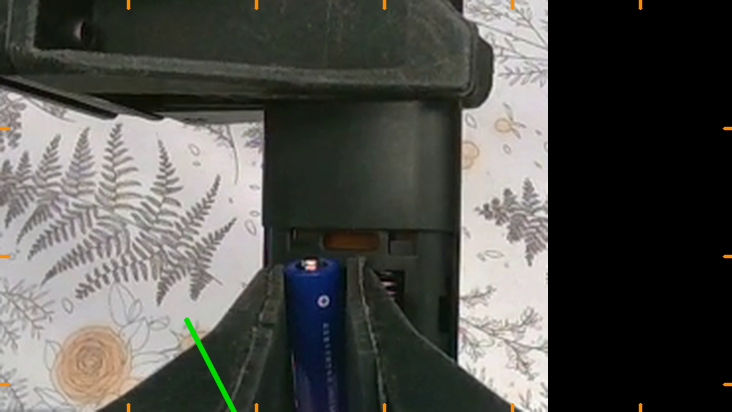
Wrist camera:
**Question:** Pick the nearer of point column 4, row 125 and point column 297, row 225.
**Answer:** Point column 297, row 225

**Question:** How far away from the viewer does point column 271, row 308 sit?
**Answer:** 12.2 cm

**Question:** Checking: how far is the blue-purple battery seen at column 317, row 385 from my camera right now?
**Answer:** 13.5 cm

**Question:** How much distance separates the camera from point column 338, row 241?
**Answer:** 14.7 cm

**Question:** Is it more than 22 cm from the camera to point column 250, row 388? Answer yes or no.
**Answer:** No

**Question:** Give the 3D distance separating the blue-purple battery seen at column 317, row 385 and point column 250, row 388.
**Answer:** 4.8 cm

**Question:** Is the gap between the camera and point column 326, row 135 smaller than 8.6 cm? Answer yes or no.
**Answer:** No

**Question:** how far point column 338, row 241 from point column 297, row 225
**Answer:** 0.8 cm

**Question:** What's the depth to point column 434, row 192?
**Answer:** 14.0 cm

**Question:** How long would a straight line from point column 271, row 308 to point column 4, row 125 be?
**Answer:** 39.1 cm

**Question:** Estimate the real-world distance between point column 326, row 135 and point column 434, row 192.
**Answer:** 2.3 cm

